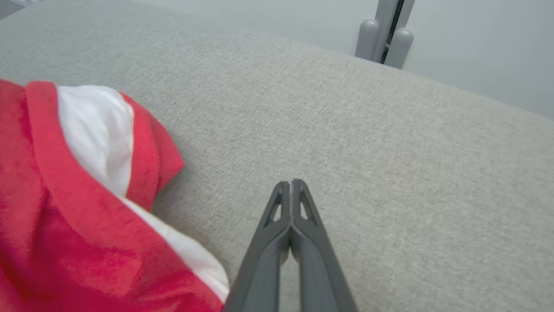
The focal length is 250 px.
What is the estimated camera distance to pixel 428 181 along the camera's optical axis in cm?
17.2

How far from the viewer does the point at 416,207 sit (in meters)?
0.16

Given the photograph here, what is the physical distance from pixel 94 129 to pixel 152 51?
0.654 ft

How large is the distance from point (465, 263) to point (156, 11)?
44.1cm

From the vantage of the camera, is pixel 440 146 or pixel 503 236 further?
pixel 440 146

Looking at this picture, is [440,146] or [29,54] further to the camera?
[29,54]

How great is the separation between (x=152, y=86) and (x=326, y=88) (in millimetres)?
165

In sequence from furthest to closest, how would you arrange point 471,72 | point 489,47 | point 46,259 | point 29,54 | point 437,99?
point 471,72, point 489,47, point 29,54, point 437,99, point 46,259

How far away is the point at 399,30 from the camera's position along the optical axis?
1.644 feet

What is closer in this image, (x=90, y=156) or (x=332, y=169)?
(x=90, y=156)

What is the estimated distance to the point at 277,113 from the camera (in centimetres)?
21.6

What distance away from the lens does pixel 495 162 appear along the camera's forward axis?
18.0cm

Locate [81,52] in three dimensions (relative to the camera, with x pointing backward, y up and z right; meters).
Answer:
(-0.293, 0.118, -0.223)

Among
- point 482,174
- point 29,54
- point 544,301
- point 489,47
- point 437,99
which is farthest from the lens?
point 489,47

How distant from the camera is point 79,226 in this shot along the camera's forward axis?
0.326 ft

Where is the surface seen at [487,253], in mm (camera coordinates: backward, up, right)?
(-141, -59, 128)

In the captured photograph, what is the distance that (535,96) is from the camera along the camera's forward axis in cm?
45.2

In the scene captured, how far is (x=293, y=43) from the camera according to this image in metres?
0.30

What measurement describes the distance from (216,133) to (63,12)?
378 millimetres

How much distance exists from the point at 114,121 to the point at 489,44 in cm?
58.9

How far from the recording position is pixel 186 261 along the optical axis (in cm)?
12.1

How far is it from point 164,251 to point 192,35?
0.28 meters

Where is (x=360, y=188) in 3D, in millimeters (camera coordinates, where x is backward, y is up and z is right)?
(-170, -23, 58)
